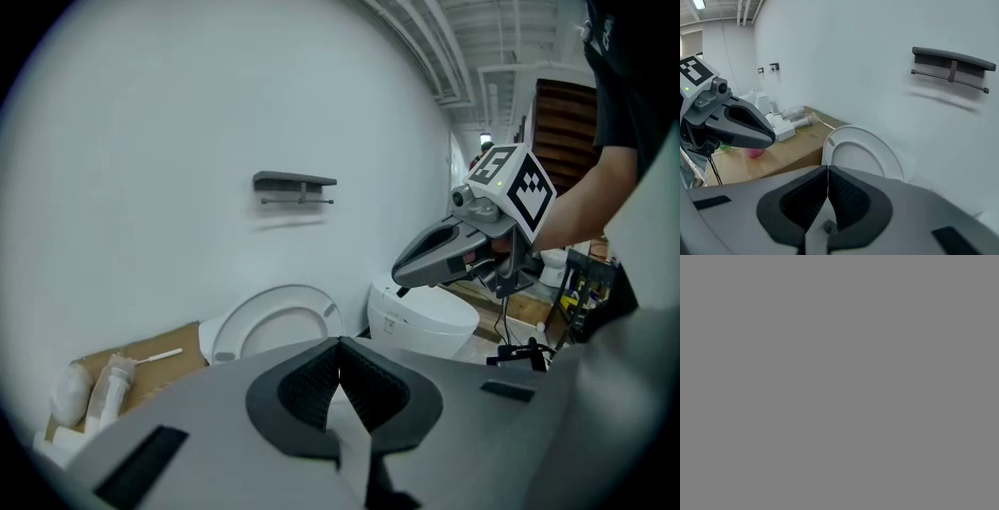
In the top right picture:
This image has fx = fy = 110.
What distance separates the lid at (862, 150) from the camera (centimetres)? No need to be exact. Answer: around 38 centimetres
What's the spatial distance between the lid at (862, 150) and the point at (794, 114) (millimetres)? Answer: around 634 millimetres
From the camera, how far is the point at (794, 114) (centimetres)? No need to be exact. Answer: around 81 centimetres
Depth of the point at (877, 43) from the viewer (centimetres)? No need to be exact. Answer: around 43 centimetres
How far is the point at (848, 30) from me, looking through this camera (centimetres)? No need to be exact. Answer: around 49 centimetres
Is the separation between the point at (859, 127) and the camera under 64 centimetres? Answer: yep
